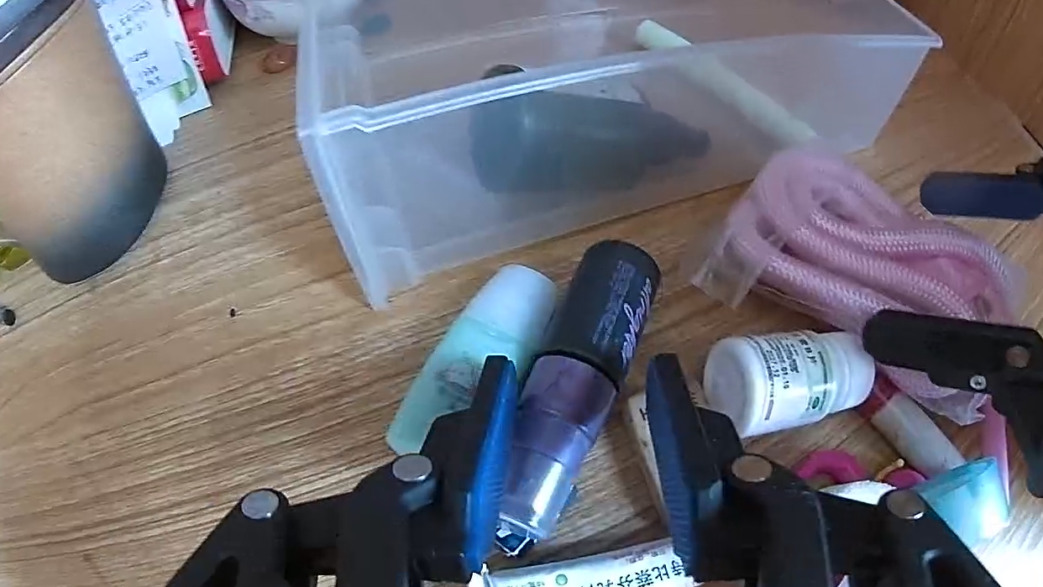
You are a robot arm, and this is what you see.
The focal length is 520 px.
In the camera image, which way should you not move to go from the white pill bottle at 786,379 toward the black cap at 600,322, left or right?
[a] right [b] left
a
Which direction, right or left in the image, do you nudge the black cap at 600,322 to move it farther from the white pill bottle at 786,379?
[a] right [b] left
b
